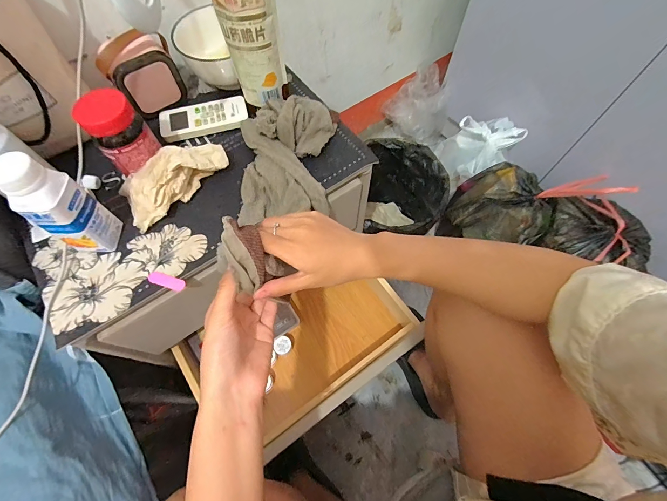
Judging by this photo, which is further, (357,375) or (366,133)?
(366,133)

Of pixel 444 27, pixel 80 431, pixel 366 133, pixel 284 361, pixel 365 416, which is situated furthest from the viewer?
pixel 366 133

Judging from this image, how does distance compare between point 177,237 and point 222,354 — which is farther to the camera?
point 177,237

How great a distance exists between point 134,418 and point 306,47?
766 millimetres

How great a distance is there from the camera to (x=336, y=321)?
0.645 meters

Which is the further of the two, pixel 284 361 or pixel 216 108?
pixel 284 361

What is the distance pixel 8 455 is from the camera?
0.335 meters

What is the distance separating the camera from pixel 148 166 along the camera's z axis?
416mm

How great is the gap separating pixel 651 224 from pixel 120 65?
1.029m

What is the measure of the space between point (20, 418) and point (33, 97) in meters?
0.374

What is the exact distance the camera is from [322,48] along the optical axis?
709 mm

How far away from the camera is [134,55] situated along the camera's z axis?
17.41 inches

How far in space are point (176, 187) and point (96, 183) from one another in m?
0.123

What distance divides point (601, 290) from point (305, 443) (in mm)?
632

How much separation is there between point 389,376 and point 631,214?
648 mm

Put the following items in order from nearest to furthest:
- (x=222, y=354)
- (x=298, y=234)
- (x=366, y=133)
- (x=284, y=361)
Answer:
(x=222, y=354) → (x=298, y=234) → (x=284, y=361) → (x=366, y=133)

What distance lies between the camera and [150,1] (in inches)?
12.51

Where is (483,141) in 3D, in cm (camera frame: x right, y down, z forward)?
(36.6, -26.5, 77.9)

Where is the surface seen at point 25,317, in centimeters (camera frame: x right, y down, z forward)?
(-38.7, 8.4, 40.0)

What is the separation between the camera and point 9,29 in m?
0.351

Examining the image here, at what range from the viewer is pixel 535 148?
82.6 cm

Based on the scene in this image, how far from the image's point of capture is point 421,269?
319 mm

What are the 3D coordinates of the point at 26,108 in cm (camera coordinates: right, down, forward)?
(-37.8, -17.5, 39.3)
